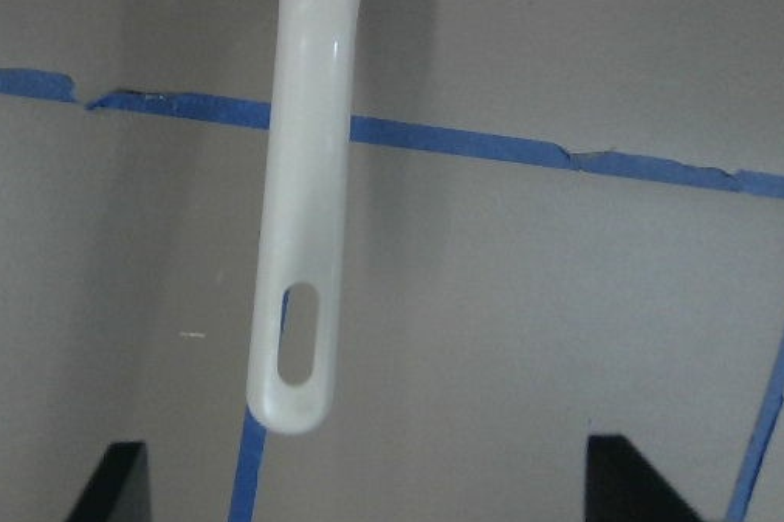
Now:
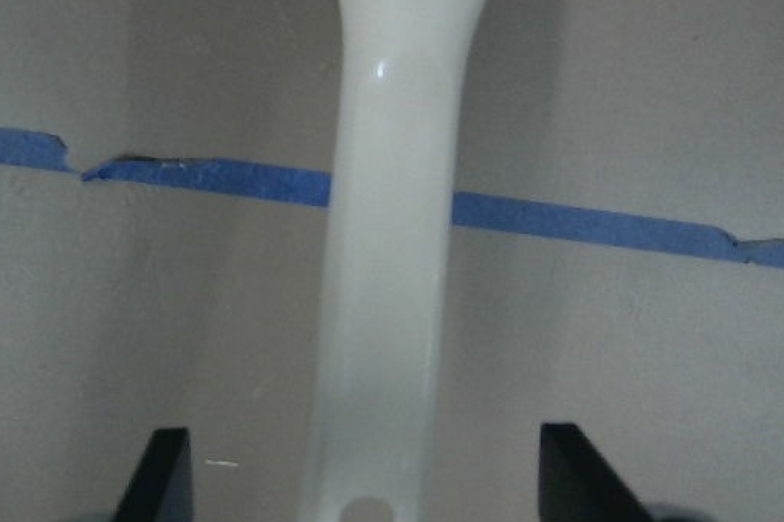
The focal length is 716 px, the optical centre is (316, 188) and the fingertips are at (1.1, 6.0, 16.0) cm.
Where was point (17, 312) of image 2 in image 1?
[34, 213]
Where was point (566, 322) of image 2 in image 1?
[448, 219]
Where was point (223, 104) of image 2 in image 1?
[192, 51]
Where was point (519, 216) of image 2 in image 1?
[412, 135]
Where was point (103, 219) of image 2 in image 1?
[101, 139]
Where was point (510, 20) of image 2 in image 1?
out of view
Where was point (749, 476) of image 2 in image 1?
[592, 340]
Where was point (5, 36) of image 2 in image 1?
out of view
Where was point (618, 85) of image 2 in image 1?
[478, 38]
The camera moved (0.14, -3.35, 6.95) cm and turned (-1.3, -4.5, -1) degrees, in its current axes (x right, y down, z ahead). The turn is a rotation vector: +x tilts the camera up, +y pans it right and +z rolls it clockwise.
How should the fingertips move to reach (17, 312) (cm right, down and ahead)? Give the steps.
In image 1: (34, 213)
Lens distortion: small
Corrected for the turn = (34, 213) rotated by (1.3, 4.5, 1) degrees = (97, 192)
Disparity in y = 192 - 312 = -120 px
Pixels from centre = 192 - 188 = 4 px
Depth = (focal length * move down - pixels from centre * move ahead) / disparity = (716 * (-3.35) - 4 * 6.95) / (-120) = (-2398.6 - 27.8) / (-120) = -2426.4 / (-120) = 20.2 cm
Right of the camera = (x - centre x) * depth / focal length = (17 - 316) * 20.2 / 716 = -8.4 cm
Down from the camera = (y - centre y) * depth / focal length = (312 - 188) * 20.2 / 716 = 3.5 cm
Offset = (right, down, depth) - fingertips = (-8.4, 3.5, 20.2) - (1.1, 6.0, 16.0) = (-9.5, -2.5, 4.2) cm
Would the fingertips close on that exact spot? no
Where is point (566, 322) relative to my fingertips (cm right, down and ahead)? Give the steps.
In image 1: (448, 219)
Lens distortion: small
Corrected for the turn = (448, 219) rotated by (1.3, 4.5, 1) degrees = (507, 206)
Disparity in y = 206 - 322 = -116 px
Pixels from centre = 206 - 188 = 18 px
Depth = (focal length * move down - pixels from centre * move ahead) / disparity = (716 * (-3.35) - 18 * 6.95) / (-116) = (-2398.6 - 125.1) / (-116) = -2523.7 / (-116) = 21.8 cm
Right of the camera = (x - centre x) * depth / focal length = (566 - 316) * 21.8 / 716 = 7.6 cm
Down from the camera = (y - centre y) * depth / focal length = (322 - 188) * 21.8 / 716 = 4.1 cm
Offset = (right, down, depth) - fingertips = (7.6, 4.1, 21.8) - (1.1, 6.0, 16.0) = (6.5, -1.9, 5.8) cm
Would the fingertips close on that exact spot? no
